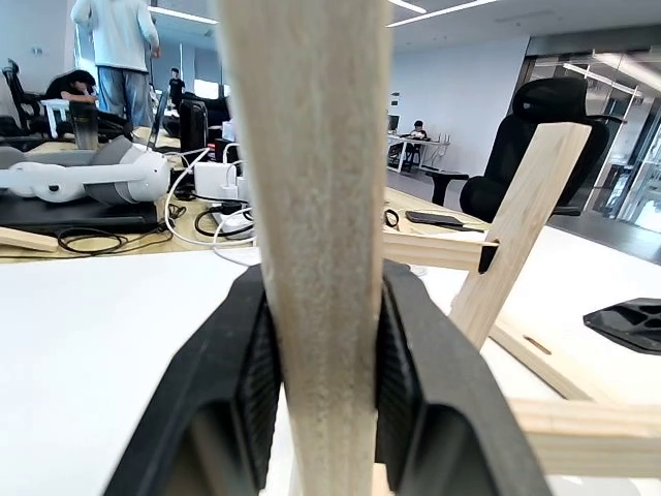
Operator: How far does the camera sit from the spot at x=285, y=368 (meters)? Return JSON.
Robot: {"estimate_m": 0.071}
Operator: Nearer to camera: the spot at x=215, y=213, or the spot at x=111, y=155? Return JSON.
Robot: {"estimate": "spot at x=111, y=155"}
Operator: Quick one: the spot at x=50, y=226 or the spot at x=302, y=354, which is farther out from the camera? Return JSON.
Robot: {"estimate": "spot at x=50, y=226"}
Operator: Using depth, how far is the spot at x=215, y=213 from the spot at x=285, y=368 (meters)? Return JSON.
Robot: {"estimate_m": 0.578}
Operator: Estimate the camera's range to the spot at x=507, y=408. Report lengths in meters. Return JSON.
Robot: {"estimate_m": 0.050}
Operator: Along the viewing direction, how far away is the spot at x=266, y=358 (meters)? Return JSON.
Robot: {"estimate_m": 0.064}
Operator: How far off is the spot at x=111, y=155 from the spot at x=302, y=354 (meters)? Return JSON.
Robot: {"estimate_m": 0.584}
